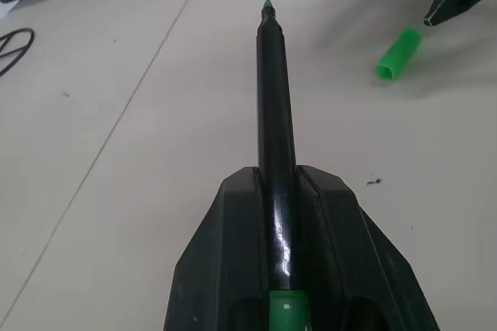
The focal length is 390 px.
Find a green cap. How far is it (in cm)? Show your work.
Position in the image: (395, 58)
Edges: (380, 78), (417, 31)
Apparent size = √((417 - 380)² + (78 - 31)²) = 60 px
Real size ≈ 3.2 cm
Depth = focal length × real size / apparent size = 390 × 3.2 / 60 = 20.8 cm
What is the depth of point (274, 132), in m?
0.099
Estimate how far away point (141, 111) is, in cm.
27.8
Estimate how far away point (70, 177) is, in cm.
26.4
